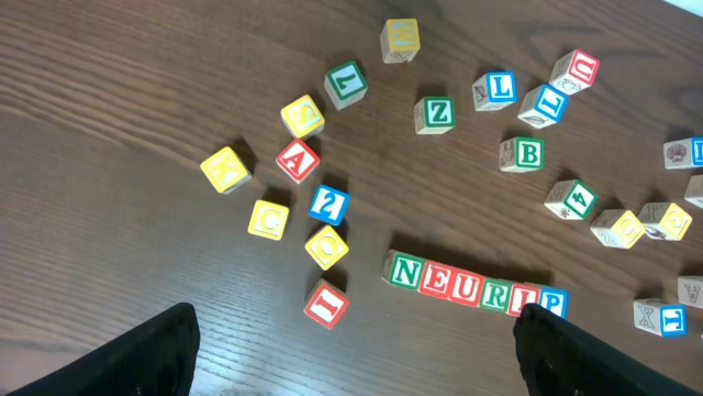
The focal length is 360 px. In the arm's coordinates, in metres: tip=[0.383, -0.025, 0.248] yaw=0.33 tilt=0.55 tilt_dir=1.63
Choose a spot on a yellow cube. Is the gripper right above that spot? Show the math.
Yellow cube: pixel (325, 246)
Where the gripper would land: (311, 254)
Gap right in the picture: about 0.013 m
Gap up in the picture: about 0.006 m
Picture right, in the arm's axes = (cos(yaw), sin(yaw)) = (cos(0.33), sin(0.33)) = (0.946, 0.324)
Picture up, in the arm's axes = (-sin(yaw), cos(yaw)) = (-0.324, 0.946)
Move = gap right * picture right + gap up * picture up = 0.013 * (0.946, 0.324) + 0.006 * (-0.324, 0.946) = (0.010, 0.010) m
Goal = tip + move = (0.383, -0.025) + (0.010, 0.010) = (0.393, -0.015) m
Distance to move = sqrt(0.010^2 + 0.010^2) = 0.014 m
Lined up (within 0.02 m)? 0.014 < 0.02, so yes
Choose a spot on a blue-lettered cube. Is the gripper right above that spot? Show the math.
Blue-lettered cube: pixel (543, 108)
Where the gripper would land: (311, 254)
Gap right in the picture: about 0.227 m
Gap up in the picture: about 0.144 m
Picture right, in the arm's axes = (cos(yaw), sin(yaw)) = (cos(0.33), sin(0.33)) = (0.946, 0.324)
Picture up, in the arm's axes = (-sin(yaw), cos(yaw)) = (-0.324, 0.946)
Move = gap right * picture right + gap up * picture up = 0.227 * (0.946, 0.324) + 0.144 * (-0.324, 0.946) = (0.168, 0.210) m
Goal = tip + move = (0.383, -0.025) + (0.168, 0.210) = (0.551, 0.185) m
Distance to move = sqrt(0.168^2 + 0.210^2) = 0.269 m
Lined up (within 0.02 m)? 0.269 >= 0.02, so no
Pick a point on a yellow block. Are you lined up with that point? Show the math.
Yellow block: pixel (269, 215)
Where the gripper would land: (311, 254)
Gap right in the picture: about -0.037 m
Gap up in the picture: about 0.034 m
Picture right, in the arm's axes = (cos(yaw), sin(yaw)) = (cos(0.33), sin(0.33)) = (0.946, 0.324)
Picture up, in the arm's axes = (-sin(yaw), cos(yaw)) = (-0.324, 0.946)
Move = gap right * picture right + gap up * picture up = -0.037 * (0.946, 0.324) + 0.034 * (-0.324, 0.946) = (-0.046, 0.020) m
Goal = tip + move = (0.383, -0.025) + (-0.046, 0.020) = (0.337, -0.005) m
Distance to move = sqrt((-0.046)^2 + 0.020^2) = 0.050 m
Lined up (within 0.02 m)? 0.050 >= 0.02, so no
